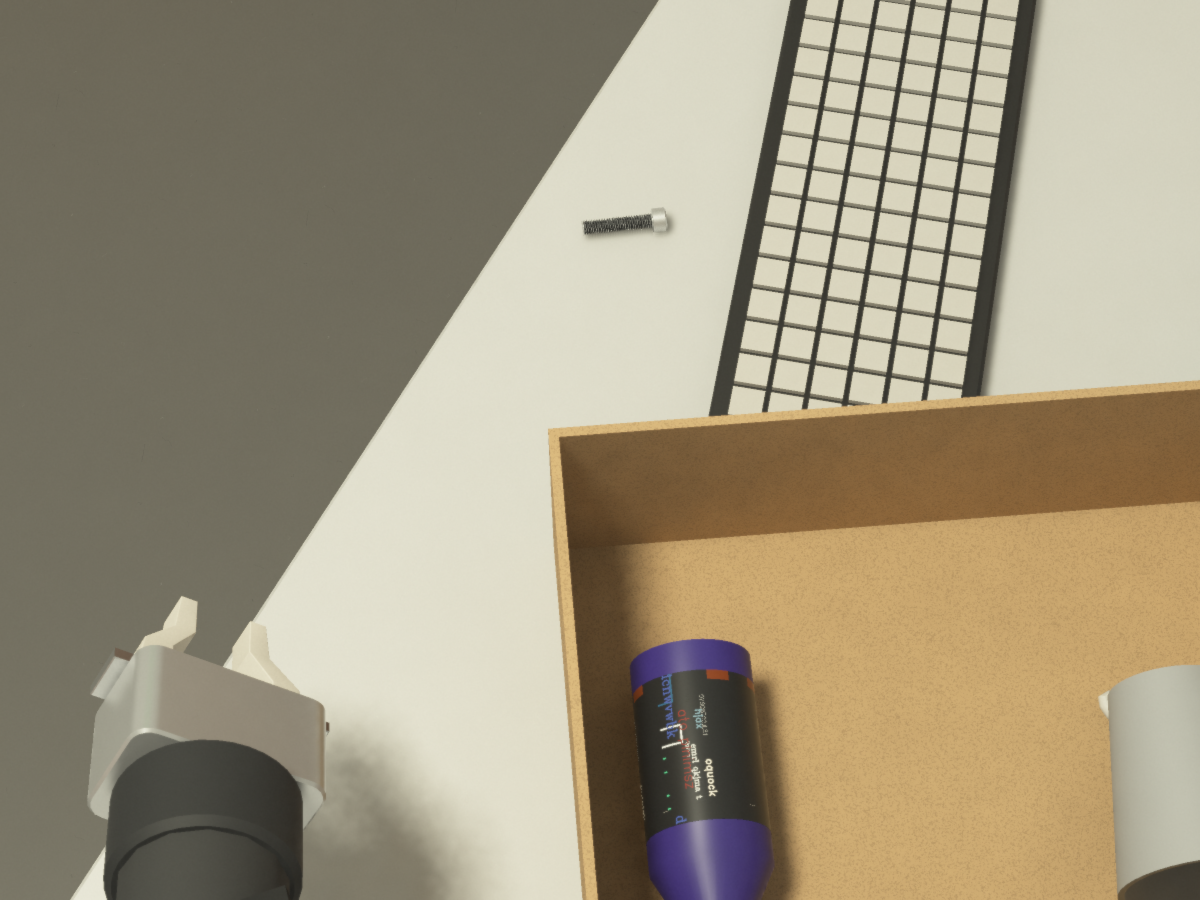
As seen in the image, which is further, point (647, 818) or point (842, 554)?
point (842, 554)

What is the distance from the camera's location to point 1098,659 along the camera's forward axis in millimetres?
1205

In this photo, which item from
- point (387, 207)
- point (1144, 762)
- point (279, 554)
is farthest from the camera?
point (387, 207)

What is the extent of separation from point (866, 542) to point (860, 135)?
228 millimetres

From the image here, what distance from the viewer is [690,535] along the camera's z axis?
1230mm

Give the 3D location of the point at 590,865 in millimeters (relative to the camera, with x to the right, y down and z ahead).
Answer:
(-4, 169, 1038)

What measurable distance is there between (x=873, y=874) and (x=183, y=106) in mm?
1365

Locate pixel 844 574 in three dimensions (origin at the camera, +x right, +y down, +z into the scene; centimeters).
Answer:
(11.8, 6.0, 122.6)

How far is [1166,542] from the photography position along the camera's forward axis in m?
1.233

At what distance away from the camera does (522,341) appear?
1290mm

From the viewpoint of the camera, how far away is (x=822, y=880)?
115.5 cm

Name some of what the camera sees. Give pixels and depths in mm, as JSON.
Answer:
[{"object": "bolt", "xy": [628, 222], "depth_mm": 1311}]

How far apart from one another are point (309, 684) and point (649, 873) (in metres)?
0.193

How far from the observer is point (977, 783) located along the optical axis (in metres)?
1.176

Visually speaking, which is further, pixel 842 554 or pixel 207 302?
pixel 207 302

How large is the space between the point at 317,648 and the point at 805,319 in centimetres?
29.3

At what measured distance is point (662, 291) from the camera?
1303mm

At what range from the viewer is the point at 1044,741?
118.6 cm
